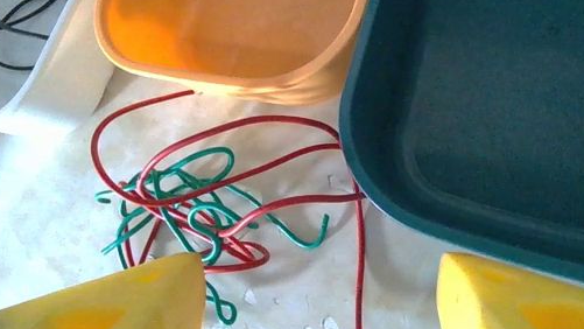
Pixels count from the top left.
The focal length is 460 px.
Question: If you use the teal tub seen at x=528, y=51 as a reference, is the white tub seen at x=50, y=110 on the left or the right in the photo?
Answer: left

Question: To head to the teal tub seen at x=528, y=51, should the white tub seen at x=50, y=110 move down or up in the image?
Answer: up

